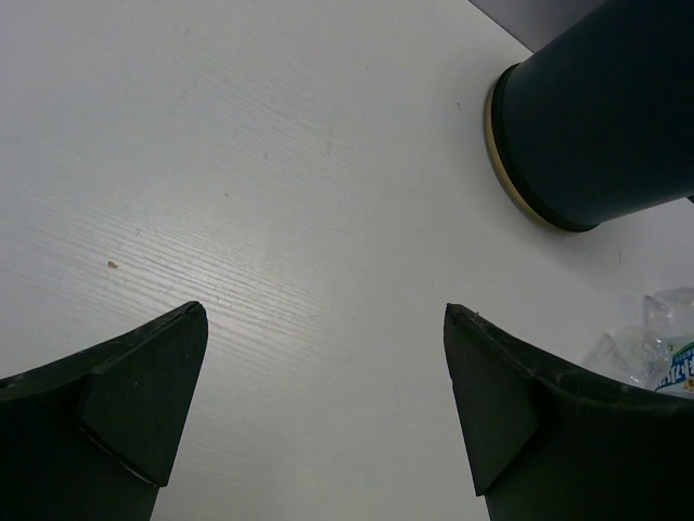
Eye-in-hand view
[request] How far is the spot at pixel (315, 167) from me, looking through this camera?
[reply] The spot at pixel (315, 167) lies at roughly 15.4 in from the camera.
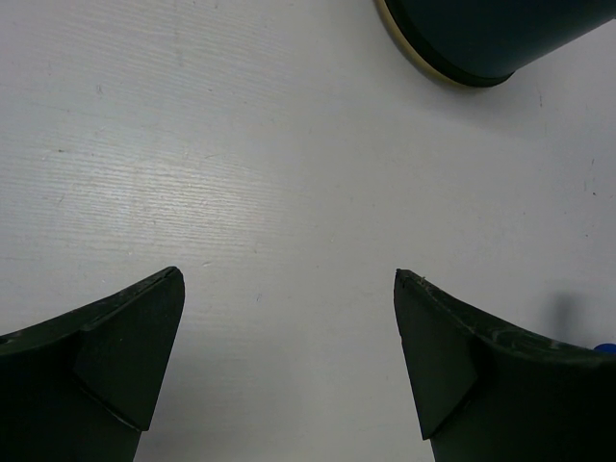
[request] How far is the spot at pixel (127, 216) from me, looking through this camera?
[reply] The spot at pixel (127, 216) lies at roughly 10.4 in from the camera.
